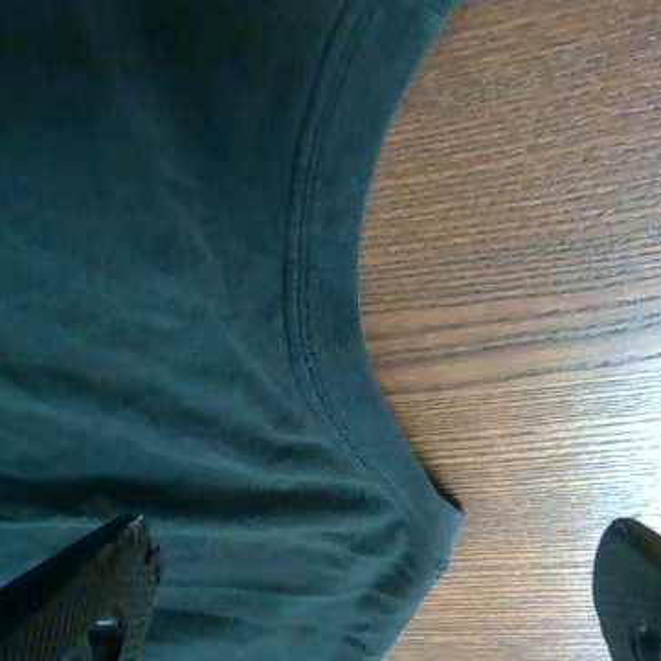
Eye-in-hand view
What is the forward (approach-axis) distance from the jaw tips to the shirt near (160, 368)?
4.5 inches.
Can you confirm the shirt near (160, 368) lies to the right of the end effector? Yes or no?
No.
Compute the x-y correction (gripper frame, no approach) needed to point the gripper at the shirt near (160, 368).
Left by 3.0 inches, down by 1.1 inches.
